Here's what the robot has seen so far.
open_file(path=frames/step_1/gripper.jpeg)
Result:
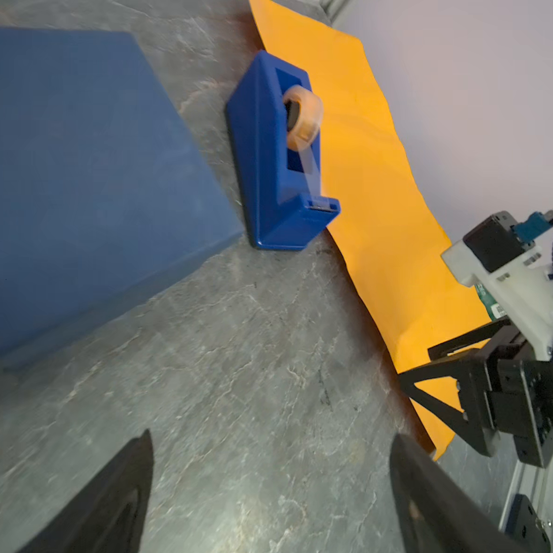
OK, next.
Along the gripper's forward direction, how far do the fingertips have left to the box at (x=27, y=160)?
8.4 cm.
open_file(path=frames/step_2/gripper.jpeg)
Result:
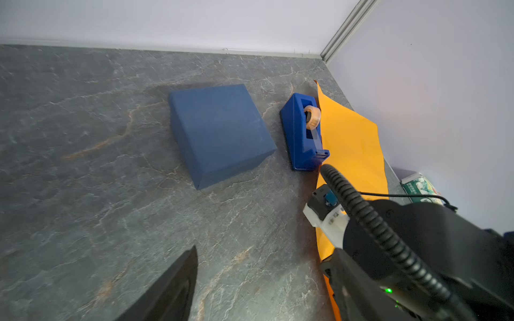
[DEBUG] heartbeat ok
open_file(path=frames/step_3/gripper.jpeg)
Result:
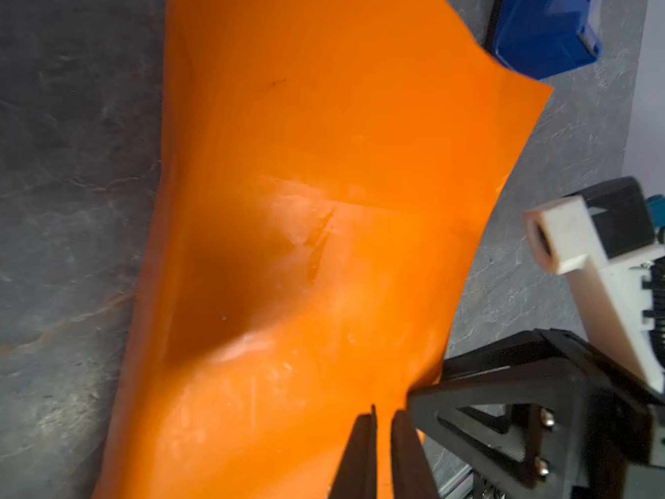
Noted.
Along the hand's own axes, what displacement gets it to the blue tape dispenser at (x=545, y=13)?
Right: 12.3 cm; up: 11.5 cm; forward: 21.9 cm.
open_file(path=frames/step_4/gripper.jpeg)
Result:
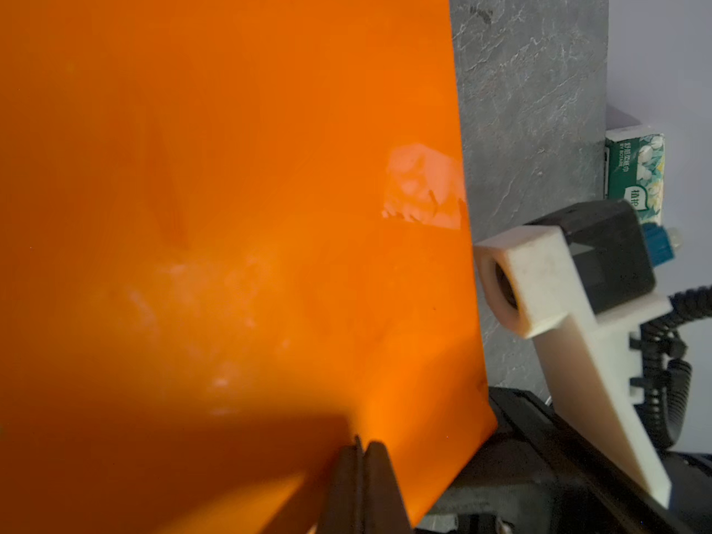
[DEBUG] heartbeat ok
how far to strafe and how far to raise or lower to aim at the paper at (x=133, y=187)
Left: 3.3 cm; up: 7.1 cm.
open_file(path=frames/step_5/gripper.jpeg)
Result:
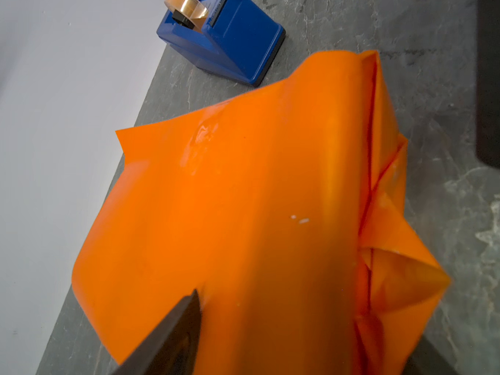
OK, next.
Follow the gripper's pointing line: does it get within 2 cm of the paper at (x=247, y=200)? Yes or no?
No.
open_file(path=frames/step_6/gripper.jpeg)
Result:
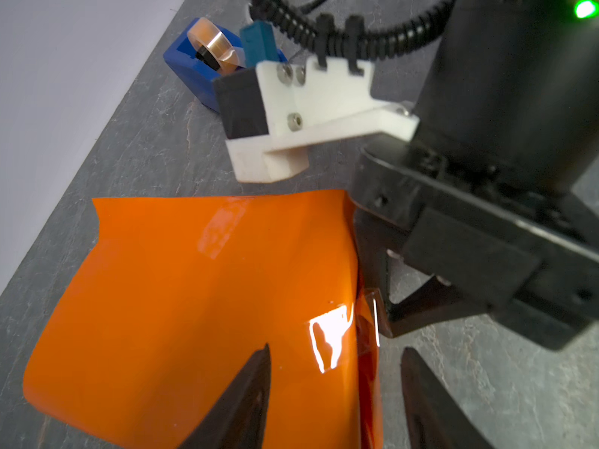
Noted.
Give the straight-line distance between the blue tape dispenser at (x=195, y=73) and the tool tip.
27.4 cm.
